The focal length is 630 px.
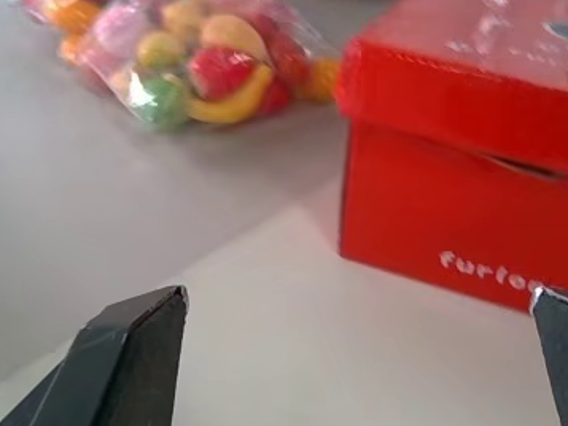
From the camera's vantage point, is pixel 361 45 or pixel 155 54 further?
pixel 155 54

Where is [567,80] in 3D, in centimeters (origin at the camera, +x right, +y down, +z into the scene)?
(9.7, -4.5, 21.3)

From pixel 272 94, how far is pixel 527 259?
0.178 m

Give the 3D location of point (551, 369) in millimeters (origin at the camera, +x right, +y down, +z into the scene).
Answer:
(42, 25, 95)

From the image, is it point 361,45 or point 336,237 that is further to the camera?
point 336,237

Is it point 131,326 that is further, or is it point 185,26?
point 185,26

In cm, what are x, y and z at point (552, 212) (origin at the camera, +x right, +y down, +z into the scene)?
(10.0, 0.0, 22.8)

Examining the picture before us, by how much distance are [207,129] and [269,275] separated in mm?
122

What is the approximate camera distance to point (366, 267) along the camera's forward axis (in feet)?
0.951

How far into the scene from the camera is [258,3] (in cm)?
38.1

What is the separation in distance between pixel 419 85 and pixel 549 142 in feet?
0.162

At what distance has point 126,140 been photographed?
0.371m

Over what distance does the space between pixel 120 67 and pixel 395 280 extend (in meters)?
0.195

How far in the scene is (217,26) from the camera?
357 mm

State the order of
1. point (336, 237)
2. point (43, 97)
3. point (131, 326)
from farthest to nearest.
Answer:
point (43, 97), point (336, 237), point (131, 326)

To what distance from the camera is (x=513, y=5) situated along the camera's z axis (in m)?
0.279

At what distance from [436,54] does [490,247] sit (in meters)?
0.080

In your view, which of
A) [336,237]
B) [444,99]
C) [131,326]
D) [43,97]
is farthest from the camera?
[43,97]

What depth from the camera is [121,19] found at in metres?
0.372

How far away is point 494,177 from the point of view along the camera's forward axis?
9.10 inches

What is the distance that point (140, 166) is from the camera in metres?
0.354

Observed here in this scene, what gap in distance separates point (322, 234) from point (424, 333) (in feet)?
0.245

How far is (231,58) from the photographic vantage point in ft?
1.140
